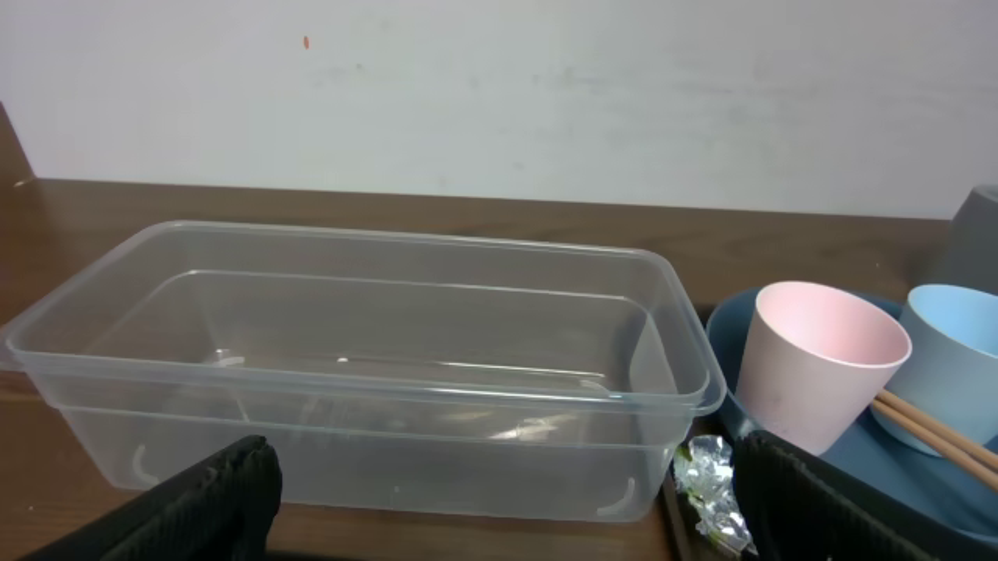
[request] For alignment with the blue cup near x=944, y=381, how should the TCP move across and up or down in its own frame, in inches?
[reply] Go 9.5 inches right and 3.8 inches down.
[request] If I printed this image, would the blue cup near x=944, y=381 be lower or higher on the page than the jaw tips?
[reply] In the image, the blue cup near x=944, y=381 appears higher than the jaw tips.
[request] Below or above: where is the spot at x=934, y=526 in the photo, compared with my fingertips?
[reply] In the photo, the spot at x=934, y=526 is below the fingertips.
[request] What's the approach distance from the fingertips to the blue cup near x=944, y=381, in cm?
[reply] Approx. 15.1 centimeters.
